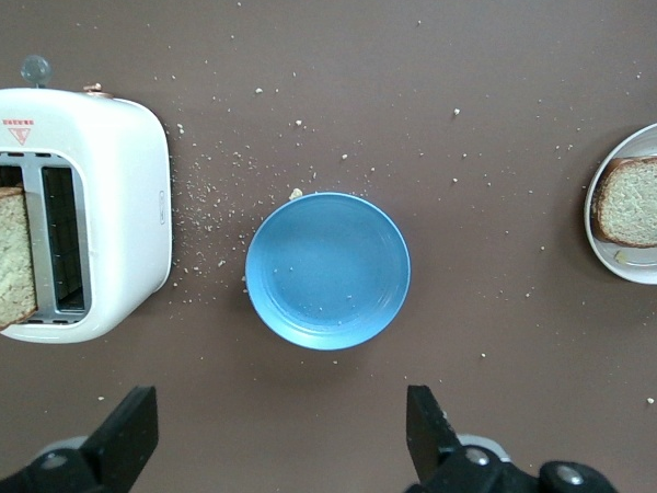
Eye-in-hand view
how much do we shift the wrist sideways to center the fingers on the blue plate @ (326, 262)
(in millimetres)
Lining my fingers up with the blue plate @ (326, 262) takes a sideways move of 30 mm right.

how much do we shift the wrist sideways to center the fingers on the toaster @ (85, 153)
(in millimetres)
Lining my fingers up with the toaster @ (85, 153) takes a sideways move of 171 mm left.

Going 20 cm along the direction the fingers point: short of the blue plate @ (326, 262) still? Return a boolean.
true

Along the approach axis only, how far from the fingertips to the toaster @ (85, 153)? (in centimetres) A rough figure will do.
The axial distance from the jaws to the toaster @ (85, 153) is 19 cm.

